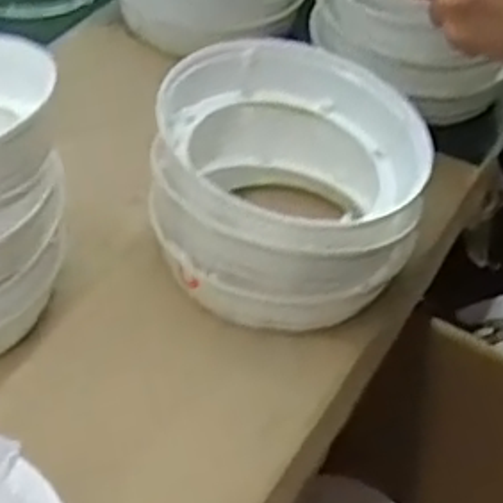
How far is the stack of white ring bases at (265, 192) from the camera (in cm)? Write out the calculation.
Edge pixels: (287, 40), (288, 332)
Physical span: about 17.1 cm
Span in pixels = sqrt((288 - 287)^2 + (332 - 40)^2) = 292 px
Focal length: about 1000 px
Distance = focal length * physical span / span in pixels = 1000 * 17.1 / 292 = 58.6 cm
